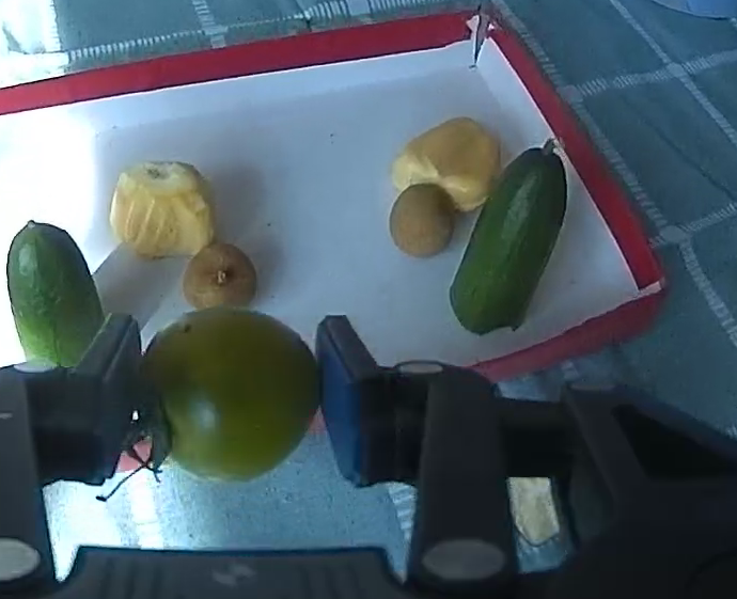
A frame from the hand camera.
| estimated depth of the spot at [440, 175] (centimeters) | 34.6 |
| distance camera to the spot at [608, 502] (centimeters) | 7.7 |
| depth of the spot at [206, 533] (centimeters) | 27.4 |
| the spot at [119, 110] depth estimate (centimeters) | 36.5 |
| the spot at [547, 207] depth from viewpoint (centimeters) | 29.7 |
| the spot at [1, 526] camera depth (centimeters) | 6.7 |
| the spot at [460, 310] distance from viewpoint (centimeters) | 32.8 |
| dist the spot at [119, 110] to the spot at [206, 533] (centimeters) | 20.9 |
